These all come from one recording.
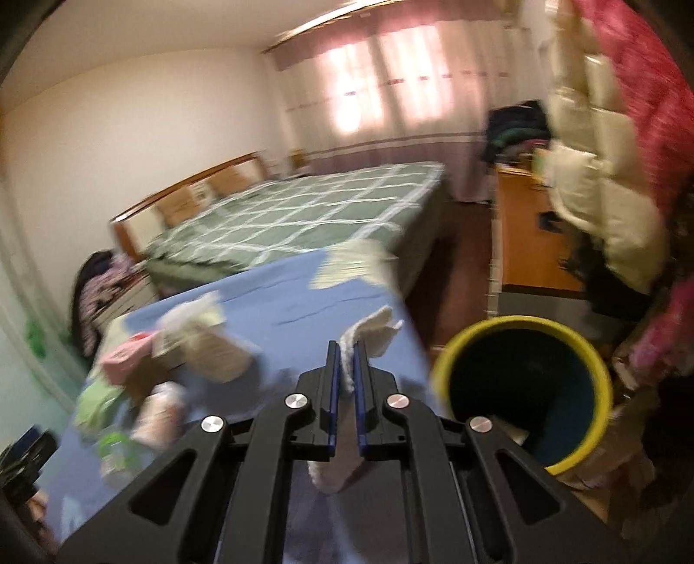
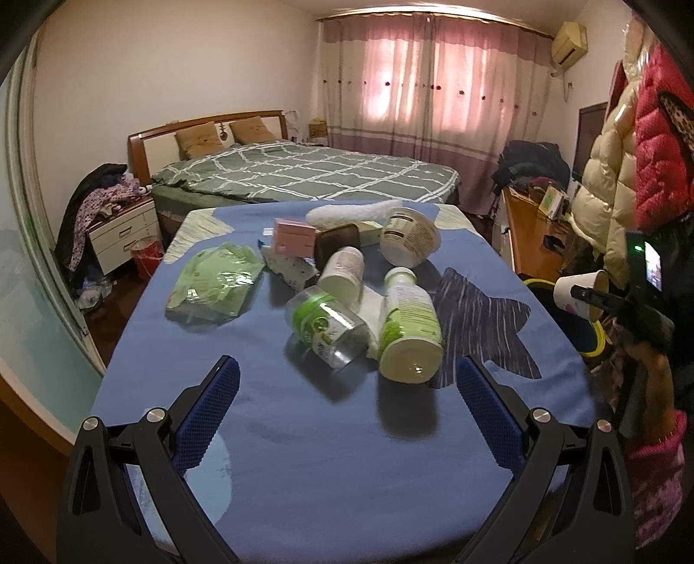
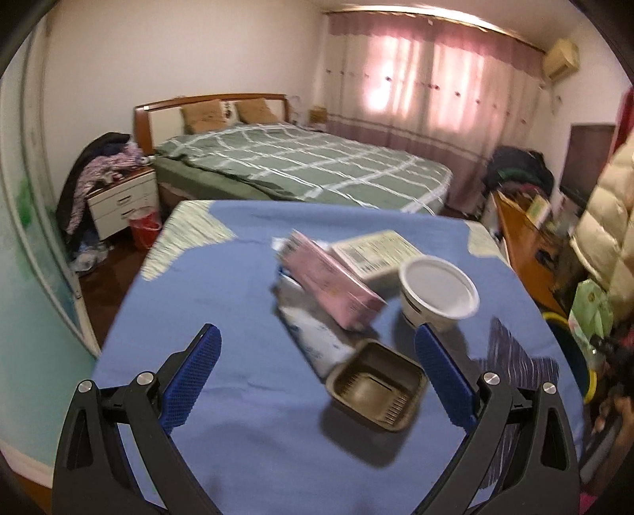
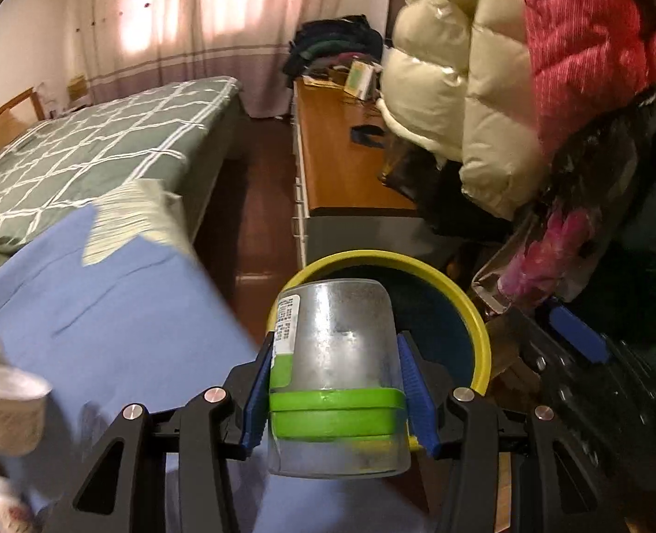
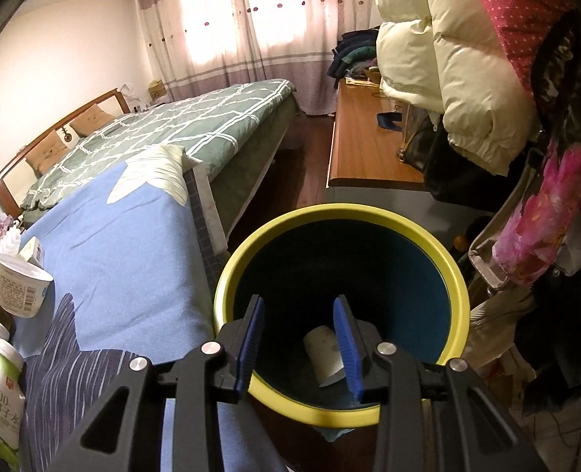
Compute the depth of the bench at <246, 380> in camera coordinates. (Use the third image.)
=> 0.2 m.
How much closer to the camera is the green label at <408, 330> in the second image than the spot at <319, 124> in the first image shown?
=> 2.8 m.
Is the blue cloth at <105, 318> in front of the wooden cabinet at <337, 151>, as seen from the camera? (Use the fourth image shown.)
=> Yes.
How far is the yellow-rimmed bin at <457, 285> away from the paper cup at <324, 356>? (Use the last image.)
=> 0.2 m.
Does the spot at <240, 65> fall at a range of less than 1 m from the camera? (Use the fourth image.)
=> No.
